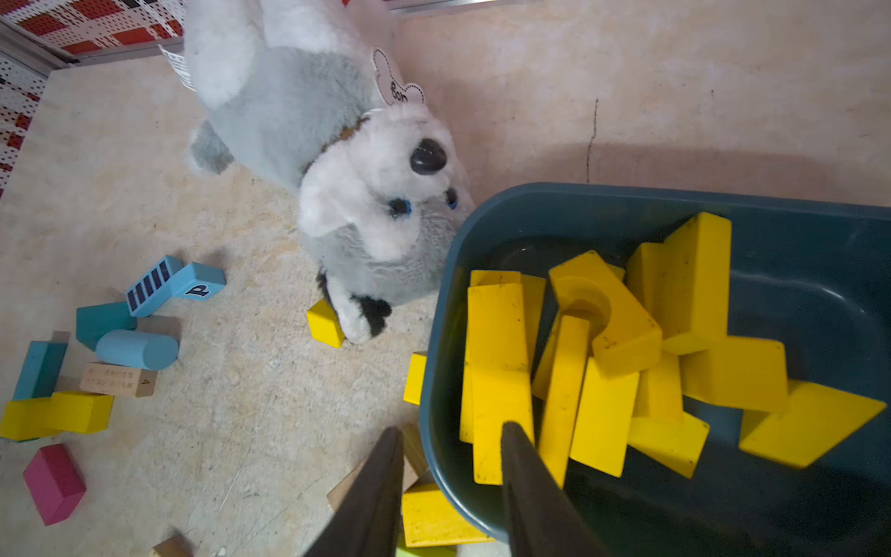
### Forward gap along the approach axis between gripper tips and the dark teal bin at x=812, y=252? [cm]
Moving straight along its axis, the tool tip reaches the level of the dark teal bin at x=812, y=252 after 8.9 cm.

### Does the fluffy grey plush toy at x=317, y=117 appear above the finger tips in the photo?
Yes.

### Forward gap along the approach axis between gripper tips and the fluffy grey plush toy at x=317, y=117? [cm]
Moving straight along its axis, the tool tip reaches the level of the fluffy grey plush toy at x=317, y=117 after 13.9 cm.

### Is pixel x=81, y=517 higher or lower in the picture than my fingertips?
In the picture, pixel x=81, y=517 appears lower than the fingertips.

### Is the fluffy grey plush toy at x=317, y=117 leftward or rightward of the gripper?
To center on the fluffy grey plush toy at x=317, y=117, the arm must translate left.

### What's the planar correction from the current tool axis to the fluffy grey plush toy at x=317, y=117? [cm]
In the gripper's frame, pointing the fingers straight at the fluffy grey plush toy at x=317, y=117 calls for a shift of 7.9 cm left and 8.3 cm up.

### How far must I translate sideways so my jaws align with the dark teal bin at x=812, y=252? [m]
I need to move sideways to line up with the dark teal bin at x=812, y=252, and the move is 0.188 m right.

